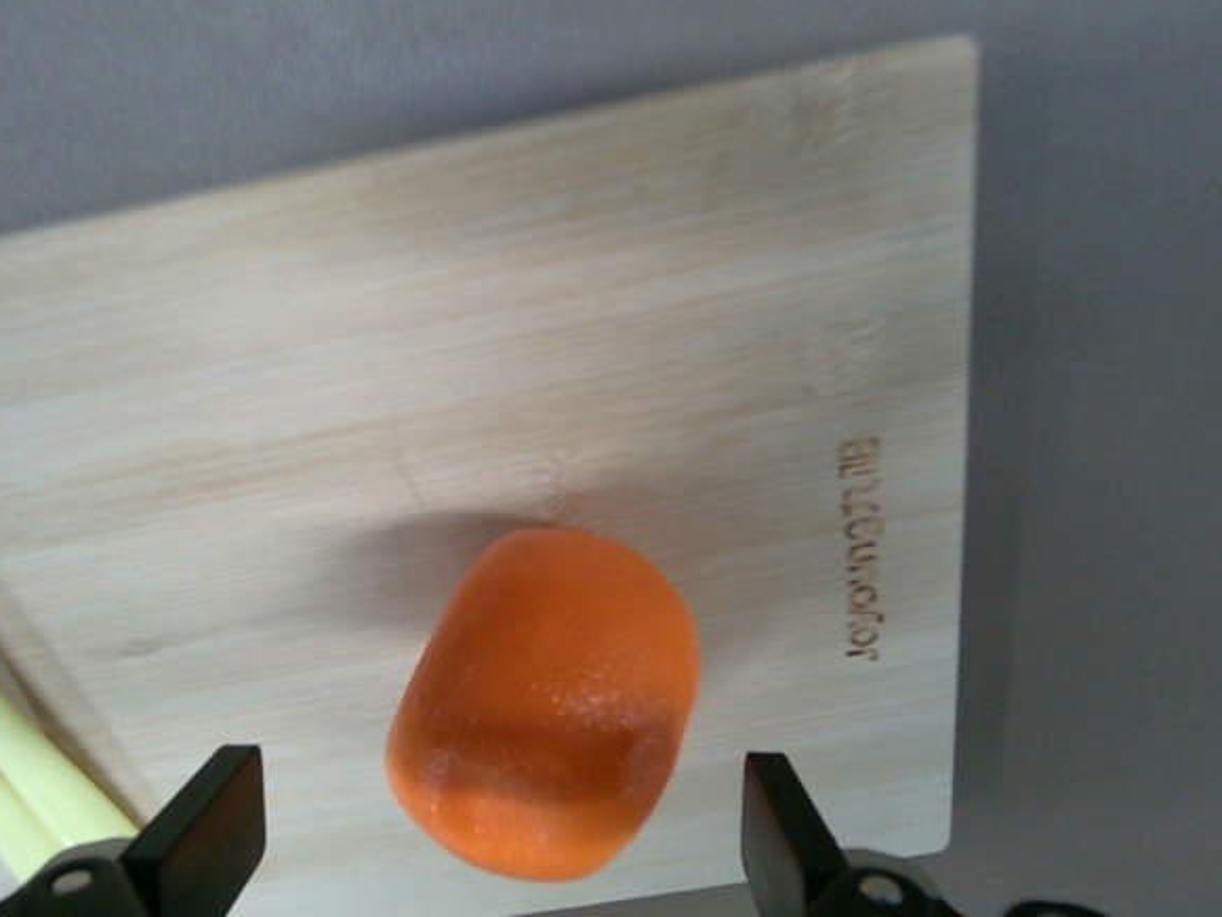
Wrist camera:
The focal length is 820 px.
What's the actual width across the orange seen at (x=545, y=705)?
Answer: approx. 56 millimetres
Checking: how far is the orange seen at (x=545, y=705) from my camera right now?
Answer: approx. 155 millimetres
